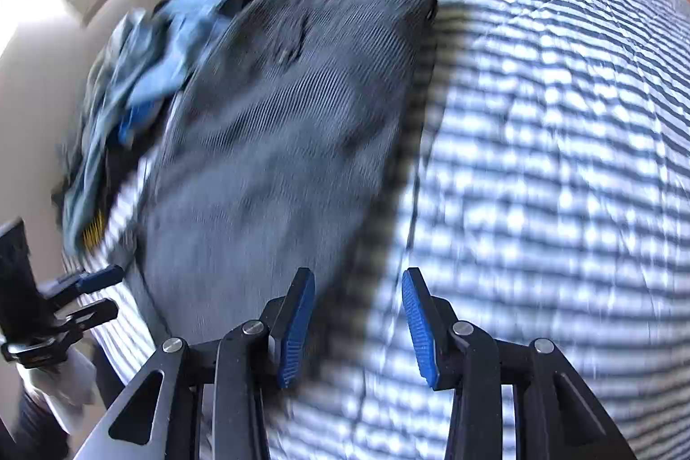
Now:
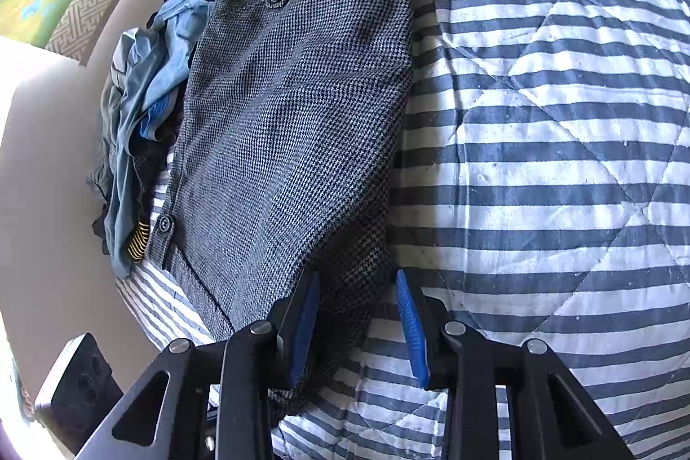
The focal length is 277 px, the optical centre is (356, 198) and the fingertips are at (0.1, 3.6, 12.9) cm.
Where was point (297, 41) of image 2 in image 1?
[288, 119]
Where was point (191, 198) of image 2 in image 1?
[157, 227]
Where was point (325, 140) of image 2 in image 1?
[292, 239]
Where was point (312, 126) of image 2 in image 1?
[283, 220]
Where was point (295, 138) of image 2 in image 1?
[266, 222]
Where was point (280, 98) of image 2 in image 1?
[259, 178]
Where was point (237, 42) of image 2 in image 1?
[233, 86]
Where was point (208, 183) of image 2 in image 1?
[176, 220]
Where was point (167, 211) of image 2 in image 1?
[132, 229]
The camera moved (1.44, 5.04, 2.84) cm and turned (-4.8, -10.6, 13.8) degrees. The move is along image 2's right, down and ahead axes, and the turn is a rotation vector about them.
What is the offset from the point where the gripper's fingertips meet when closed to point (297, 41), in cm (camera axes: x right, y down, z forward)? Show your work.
Same point in image 1: (288, 119)
Lens distortion: too large to triangulate
Estimated depth ≈ 18.3 cm
Right of the camera ≈ -4.5 cm
Down from the camera ≈ -11.9 cm
Offset = (right, down, depth) - fingertips = (-4.5, -11.9, 18.3) - (0.1, 3.6, 12.9) = (-4.6, -15.5, 5.4) cm
Would the fingertips close on that exact spot? no
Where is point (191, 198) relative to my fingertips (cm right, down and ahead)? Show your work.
Same point in image 1: (157, 227)
Lens distortion: too large to triangulate
Estimated depth ≈ 24.9 cm
Right of the camera ≈ -17.1 cm
Down from the camera ≈ 0.1 cm
Offset = (right, down, depth) - fingertips = (-17.1, 0.1, 24.9) - (0.1, 3.6, 12.9) = (-17.2, -3.5, 12.0) cm
Would the fingertips close on that exact spot? no
